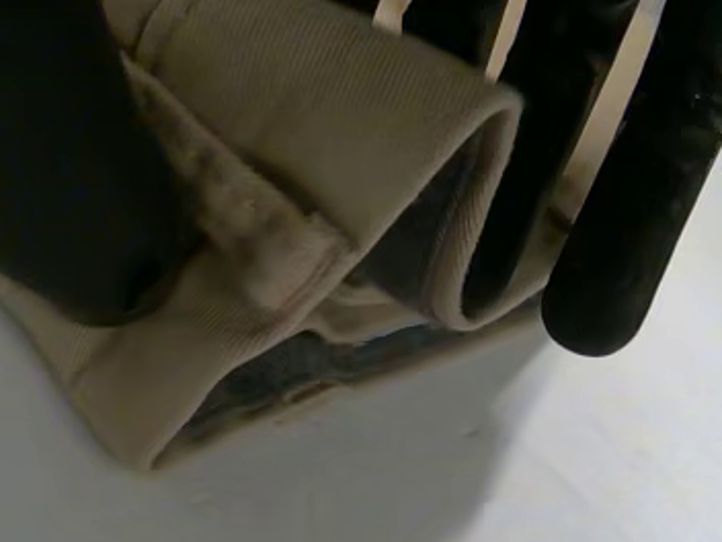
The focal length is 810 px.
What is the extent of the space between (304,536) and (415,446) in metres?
0.035

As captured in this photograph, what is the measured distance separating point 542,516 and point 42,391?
0.311 feet

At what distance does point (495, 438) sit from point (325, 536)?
5.3 cm

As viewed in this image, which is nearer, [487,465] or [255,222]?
[255,222]

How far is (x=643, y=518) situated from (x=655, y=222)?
0.271 ft

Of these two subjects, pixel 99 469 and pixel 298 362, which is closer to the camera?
pixel 99 469

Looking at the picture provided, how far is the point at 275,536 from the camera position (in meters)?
0.120

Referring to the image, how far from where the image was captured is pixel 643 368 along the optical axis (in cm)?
22.1

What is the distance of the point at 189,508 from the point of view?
11.6cm

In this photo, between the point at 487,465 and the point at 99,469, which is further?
the point at 487,465

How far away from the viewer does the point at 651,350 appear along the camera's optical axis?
0.761 ft

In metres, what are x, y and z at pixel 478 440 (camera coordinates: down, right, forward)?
(0.034, 0.024, 0.162)

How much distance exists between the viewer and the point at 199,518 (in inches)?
4.56

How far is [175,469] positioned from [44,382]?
0.078ft

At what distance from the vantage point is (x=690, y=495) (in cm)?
18.7

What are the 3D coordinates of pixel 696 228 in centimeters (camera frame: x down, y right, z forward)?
(-1.7, 13.9, 33.9)

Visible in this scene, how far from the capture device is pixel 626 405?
20.2cm

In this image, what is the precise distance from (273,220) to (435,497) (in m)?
0.071

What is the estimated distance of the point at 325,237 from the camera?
0.304 ft

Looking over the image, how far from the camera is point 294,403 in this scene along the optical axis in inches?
5.59

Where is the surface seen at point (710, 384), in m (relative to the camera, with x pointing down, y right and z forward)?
(0.033, 0.102, 0.235)
